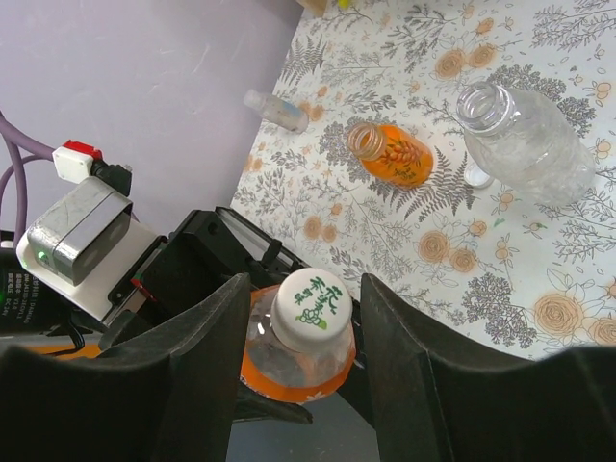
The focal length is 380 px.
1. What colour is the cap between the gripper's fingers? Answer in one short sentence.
The cap is white with some green marks.
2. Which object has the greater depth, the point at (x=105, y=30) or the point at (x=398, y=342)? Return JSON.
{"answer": "point at (x=105, y=30)"}
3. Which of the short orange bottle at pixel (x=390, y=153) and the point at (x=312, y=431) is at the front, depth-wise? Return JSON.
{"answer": "short orange bottle at pixel (x=390, y=153)"}
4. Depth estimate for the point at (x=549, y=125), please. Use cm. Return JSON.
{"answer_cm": 24.5}
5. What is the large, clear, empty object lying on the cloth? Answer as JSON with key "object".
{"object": "bottle"}
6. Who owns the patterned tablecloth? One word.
Unknown
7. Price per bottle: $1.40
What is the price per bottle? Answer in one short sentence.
The price per bottle is $1.40.
